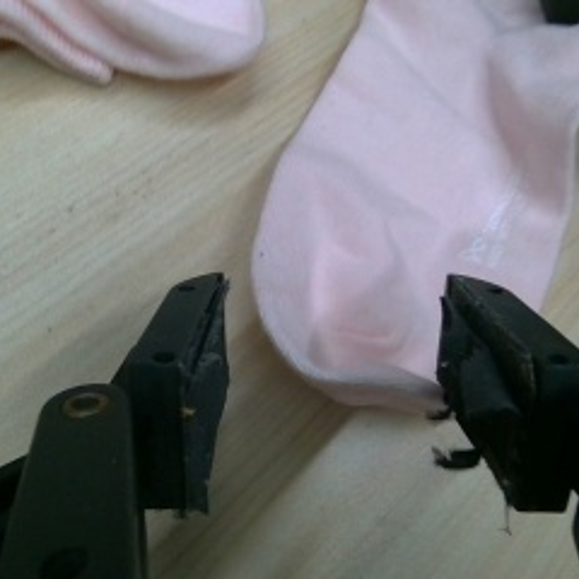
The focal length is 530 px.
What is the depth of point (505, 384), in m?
0.077
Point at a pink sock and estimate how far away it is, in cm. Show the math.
Position in the image: (423, 191)
Edge pixels: (310, 117), (555, 252)
Span in the image = sqrt((555 - 310)^2 + (252 - 117)^2) = 280 px
True span: about 7.9 cm
Distance from the camera = focal length * true span / span in the image = 530 * 7.9 / 280 = 15.0 cm
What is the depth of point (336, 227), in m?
0.131
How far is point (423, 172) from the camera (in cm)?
14.7
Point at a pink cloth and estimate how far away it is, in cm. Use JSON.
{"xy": [162, 39], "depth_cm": 12.7}
